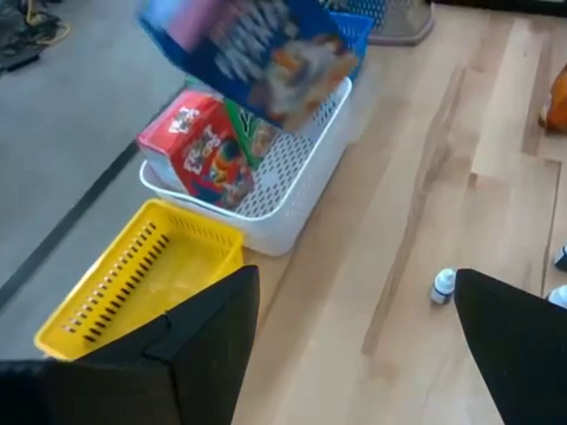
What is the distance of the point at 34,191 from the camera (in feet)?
5.933

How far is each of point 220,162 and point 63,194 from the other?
1.654 metres

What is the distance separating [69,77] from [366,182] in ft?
7.819

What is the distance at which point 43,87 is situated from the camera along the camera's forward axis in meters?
2.266

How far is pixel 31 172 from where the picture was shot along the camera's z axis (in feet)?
6.172

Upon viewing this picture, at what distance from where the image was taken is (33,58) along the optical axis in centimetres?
243.6

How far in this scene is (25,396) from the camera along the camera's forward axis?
3.8 centimetres

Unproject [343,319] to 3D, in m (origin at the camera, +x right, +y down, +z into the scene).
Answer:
(0.054, 0.095, 0.336)

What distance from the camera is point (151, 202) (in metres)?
0.377

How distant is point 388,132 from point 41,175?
1.868 meters

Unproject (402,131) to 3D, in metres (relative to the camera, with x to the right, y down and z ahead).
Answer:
(0.143, -0.097, 0.446)

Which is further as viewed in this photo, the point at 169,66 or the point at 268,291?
the point at 169,66

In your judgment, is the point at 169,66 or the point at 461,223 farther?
the point at 169,66

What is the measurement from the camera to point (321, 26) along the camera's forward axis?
233mm

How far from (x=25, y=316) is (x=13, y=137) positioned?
3.505ft

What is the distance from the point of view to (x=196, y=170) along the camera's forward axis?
13.69 inches

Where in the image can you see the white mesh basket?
(295, 177)

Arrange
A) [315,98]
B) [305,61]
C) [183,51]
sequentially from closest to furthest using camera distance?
[183,51] < [305,61] < [315,98]
